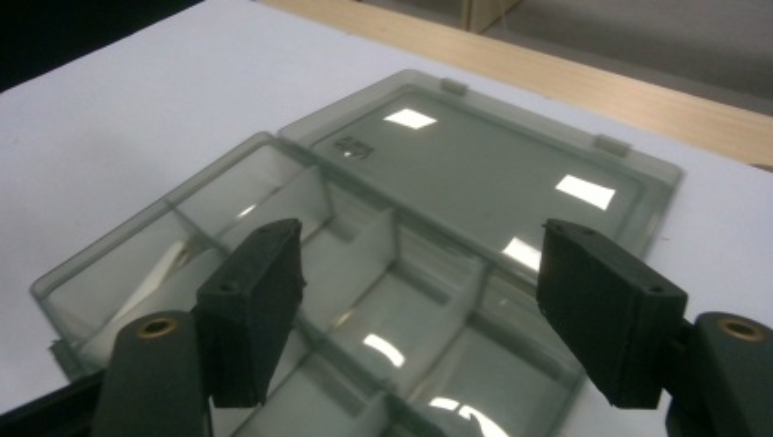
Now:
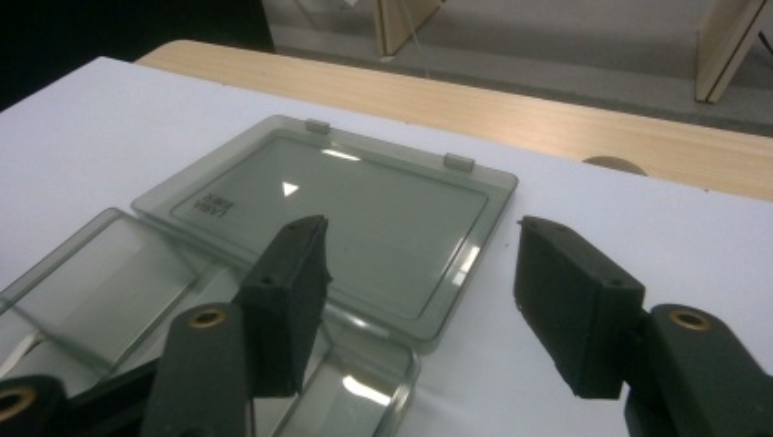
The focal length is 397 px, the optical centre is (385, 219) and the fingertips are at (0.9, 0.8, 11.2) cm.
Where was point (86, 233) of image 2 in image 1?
[240, 151]
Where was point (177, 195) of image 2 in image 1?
[317, 132]
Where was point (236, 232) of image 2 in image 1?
[378, 177]
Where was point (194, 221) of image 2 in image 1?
[335, 159]
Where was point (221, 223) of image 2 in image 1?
[363, 165]
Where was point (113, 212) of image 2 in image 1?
[265, 136]
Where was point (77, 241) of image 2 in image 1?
[233, 157]
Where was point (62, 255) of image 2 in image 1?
[220, 168]
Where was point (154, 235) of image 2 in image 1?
[301, 165]
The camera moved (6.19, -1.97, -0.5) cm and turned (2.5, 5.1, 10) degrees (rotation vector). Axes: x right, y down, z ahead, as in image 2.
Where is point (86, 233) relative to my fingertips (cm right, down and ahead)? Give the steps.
Same point in image 1: (240, 151)
Lens distortion: small
With the camera's turn undone = (240, 151) rotated by (-2.5, -5.1, -10) degrees = (191, 197)
Shift in x = 191 - 86 = 105 px
Pixels from centre = 191 - 385 = -194 px
Depth = (focal length × move right - pixels from centre × move ahead) / shift = (397 × 6.19 - (-194) × (-0.5)) / 105 = (2457.43 - 97) / 105 = 2360.43 / 105 = 22.5 cm
Right of the camera ≈ -17.1 cm
Down from the camera ≈ 0.8 cm
Offset = (right, down, depth) - fingertips = (-17.1, 0.8, 22.5) - (0.9, 0.8, 11.2) = (-18.0, 0.0, 11.3) cm
Would closing now pinch that exact spot? no
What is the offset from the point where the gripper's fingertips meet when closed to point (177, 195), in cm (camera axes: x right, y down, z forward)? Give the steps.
Same point in image 1: (317, 132)
Lens distortion: small
With the camera's turn undone = (317, 132) rotated by (-2.5, -5.1, -10) degrees = (268, 165)
Shift in x = 268 - 177 = 91 px
Pixels from centre = 268 - 385 = -117 px
Depth = (focal length × move right - pixels from centre × move ahead) / shift = (397 × 6.19 - (-117) × (-0.5)) / 91 = (2457.43 - 58.5) / 91 = 2398.93 / 91 = 26.4 cm
Right of the camera = (x - centre x) × depth / focal length = (177 - 385) × 26.4 / 397 = -13.8 cm
Down from the camera = (y - centre y) × depth / focal length = (195 - 219) × 26.4 / 397 = -1.6 cm
Offset = (right, down, depth) - fingertips = (-13.8, -1.6, 26.4) - (0.9, 0.8, 11.2) = (-14.7, -2.4, 15.2) cm
Would closing now pinch that exact spot? no
